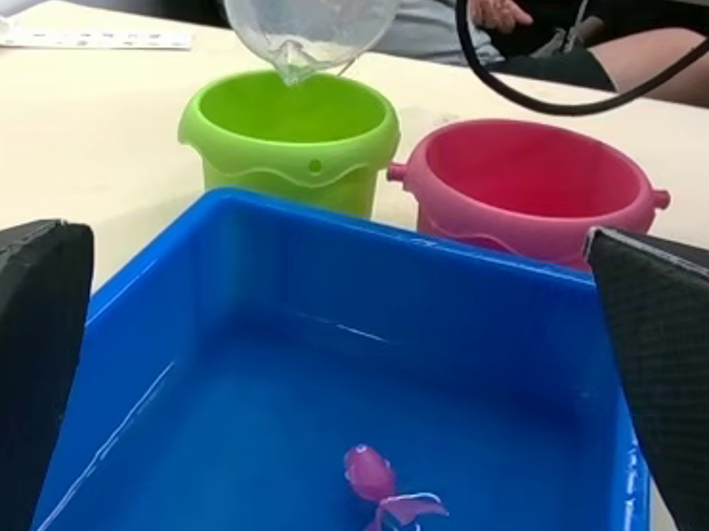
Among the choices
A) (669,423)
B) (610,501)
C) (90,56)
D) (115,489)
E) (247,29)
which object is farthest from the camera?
(90,56)

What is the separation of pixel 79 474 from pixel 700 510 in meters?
0.248

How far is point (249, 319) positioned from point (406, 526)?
12.6 cm

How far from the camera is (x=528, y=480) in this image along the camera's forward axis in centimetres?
30.4

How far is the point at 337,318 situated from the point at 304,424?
50mm

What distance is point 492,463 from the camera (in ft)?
1.023

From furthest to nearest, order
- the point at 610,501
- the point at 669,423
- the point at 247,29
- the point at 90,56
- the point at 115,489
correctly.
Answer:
the point at 90,56
the point at 247,29
the point at 115,489
the point at 610,501
the point at 669,423

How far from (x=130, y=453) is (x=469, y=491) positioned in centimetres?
13.1

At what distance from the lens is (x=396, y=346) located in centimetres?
33.9

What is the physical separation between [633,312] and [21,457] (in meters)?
0.067

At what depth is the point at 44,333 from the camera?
77 mm

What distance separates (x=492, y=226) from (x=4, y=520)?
0.278 metres

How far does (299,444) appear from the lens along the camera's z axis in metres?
0.318

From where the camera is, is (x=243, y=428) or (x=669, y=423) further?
(x=243, y=428)

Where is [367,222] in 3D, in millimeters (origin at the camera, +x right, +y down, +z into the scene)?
(5, -19, 330)

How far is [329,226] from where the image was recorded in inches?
12.98

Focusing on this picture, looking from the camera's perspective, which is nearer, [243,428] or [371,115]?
[243,428]

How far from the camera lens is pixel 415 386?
13.45 inches

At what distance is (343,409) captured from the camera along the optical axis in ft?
1.105

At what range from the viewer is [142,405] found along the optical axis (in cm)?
31.2

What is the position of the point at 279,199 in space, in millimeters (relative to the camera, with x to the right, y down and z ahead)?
(-34, -30, 340)

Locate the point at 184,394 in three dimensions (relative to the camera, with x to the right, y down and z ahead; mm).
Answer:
(-73, 54, 325)

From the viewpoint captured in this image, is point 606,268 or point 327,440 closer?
point 606,268
